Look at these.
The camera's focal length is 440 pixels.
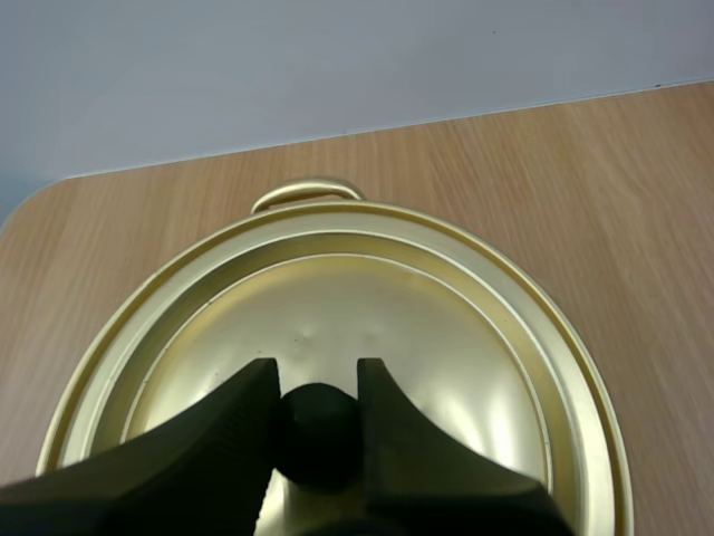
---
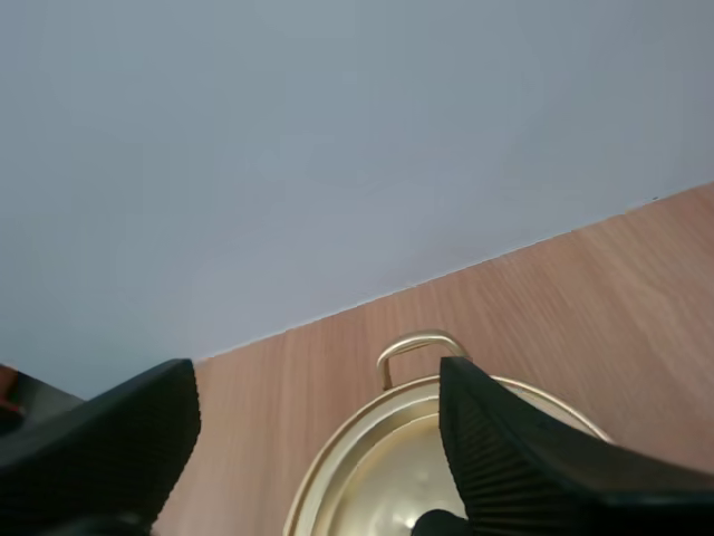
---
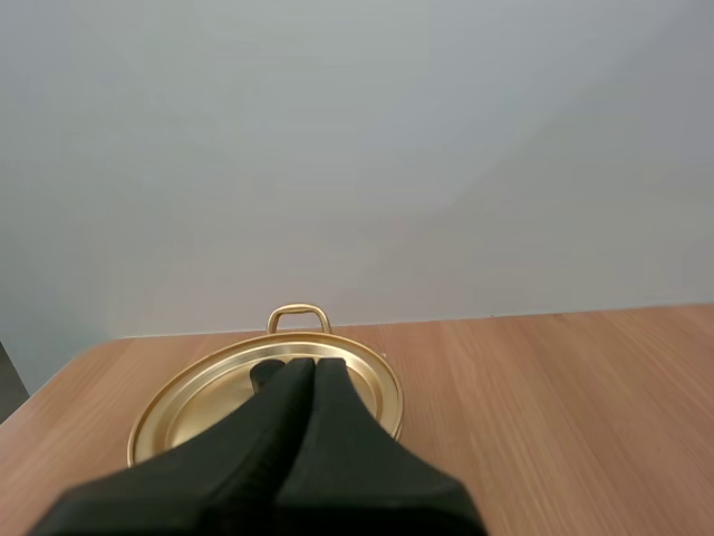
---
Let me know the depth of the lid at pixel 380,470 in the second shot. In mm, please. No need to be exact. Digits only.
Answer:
225
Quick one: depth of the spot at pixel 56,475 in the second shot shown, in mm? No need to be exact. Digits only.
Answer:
68
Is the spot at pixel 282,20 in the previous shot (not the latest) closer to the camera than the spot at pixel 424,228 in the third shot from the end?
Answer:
Nope.
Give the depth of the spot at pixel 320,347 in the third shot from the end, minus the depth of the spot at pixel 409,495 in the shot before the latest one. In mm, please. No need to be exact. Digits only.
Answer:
-54
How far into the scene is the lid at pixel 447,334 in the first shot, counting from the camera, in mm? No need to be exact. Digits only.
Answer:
146
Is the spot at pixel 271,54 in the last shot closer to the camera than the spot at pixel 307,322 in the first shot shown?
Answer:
Nope.
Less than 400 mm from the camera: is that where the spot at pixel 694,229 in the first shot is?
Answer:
Yep.
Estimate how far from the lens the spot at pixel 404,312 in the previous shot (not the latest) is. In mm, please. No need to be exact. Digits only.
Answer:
380
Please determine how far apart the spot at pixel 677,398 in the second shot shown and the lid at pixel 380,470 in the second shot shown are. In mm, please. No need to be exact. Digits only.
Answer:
179
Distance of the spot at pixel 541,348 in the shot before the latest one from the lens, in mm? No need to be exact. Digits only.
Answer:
306
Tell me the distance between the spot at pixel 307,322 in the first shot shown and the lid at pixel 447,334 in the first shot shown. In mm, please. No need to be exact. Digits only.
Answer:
50
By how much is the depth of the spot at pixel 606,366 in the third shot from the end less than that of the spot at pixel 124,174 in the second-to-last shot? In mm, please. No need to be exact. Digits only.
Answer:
75
